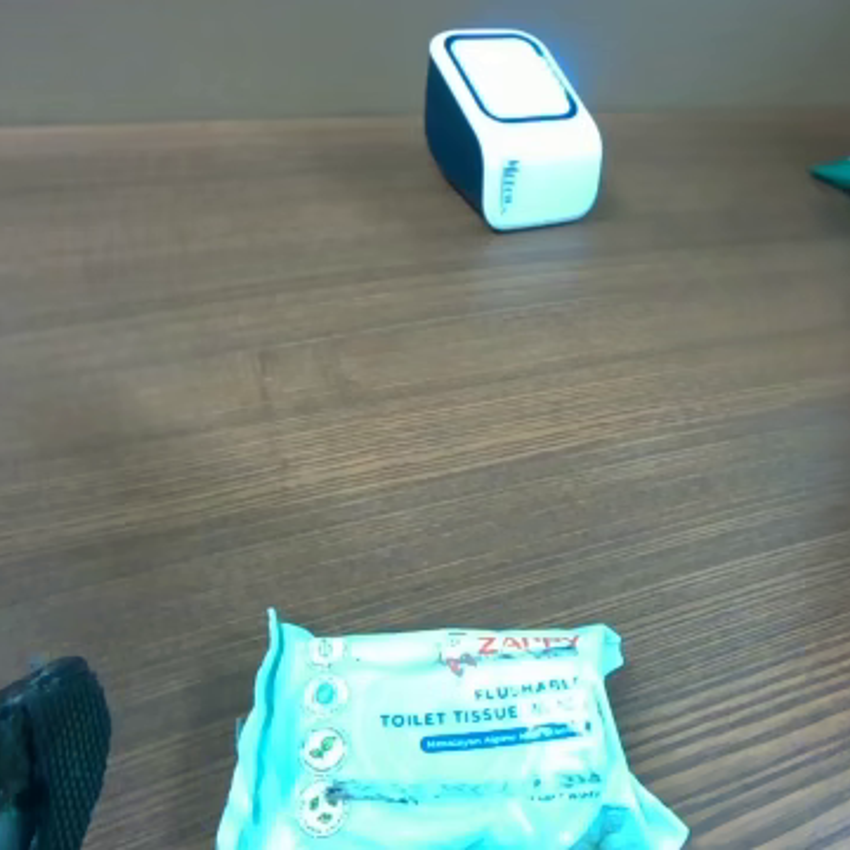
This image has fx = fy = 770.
wrist camera vertical offset from the gripper's centerline to the teal wipes pack
(Unit: inches) Tell me briefly.

Approximately 4.1 inches down.

Does reaching the teal wipes pack mean moving the hand left or right? Tell me briefly.

Left, as far as I can tell.

Project the fingertip-to-teal wipes pack vector onto the approach axis: how long is it in inches? Tell me briefly.

Something like 3.4 inches.

